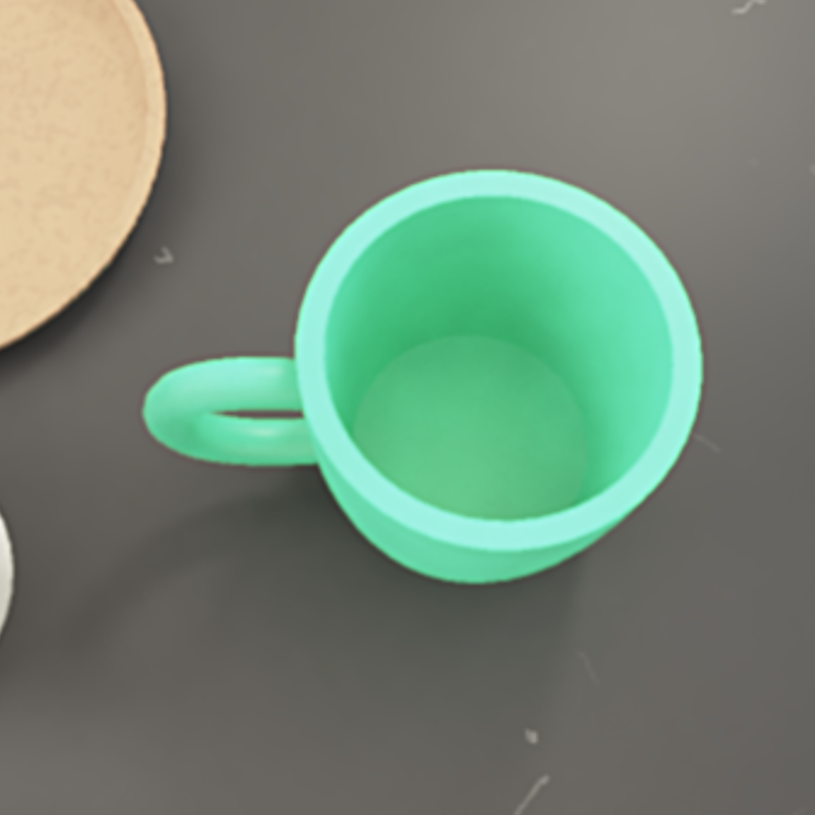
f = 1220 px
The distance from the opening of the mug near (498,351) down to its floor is 61 millimeters.
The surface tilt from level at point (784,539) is 0°.
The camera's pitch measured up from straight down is 19°.
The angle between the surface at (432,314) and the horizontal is 81°.
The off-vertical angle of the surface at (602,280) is 2°.
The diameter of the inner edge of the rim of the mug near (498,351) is 66 millimeters.
